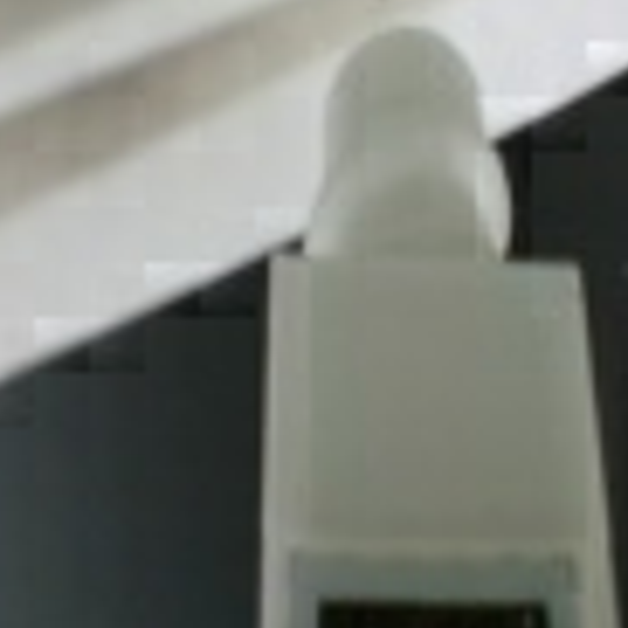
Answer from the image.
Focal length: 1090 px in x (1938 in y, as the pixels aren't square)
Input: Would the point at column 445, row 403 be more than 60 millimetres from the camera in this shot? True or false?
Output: True
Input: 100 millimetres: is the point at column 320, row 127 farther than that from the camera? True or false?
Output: True
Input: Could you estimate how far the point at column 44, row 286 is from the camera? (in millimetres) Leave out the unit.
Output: 208
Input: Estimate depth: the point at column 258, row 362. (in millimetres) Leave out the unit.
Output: 258
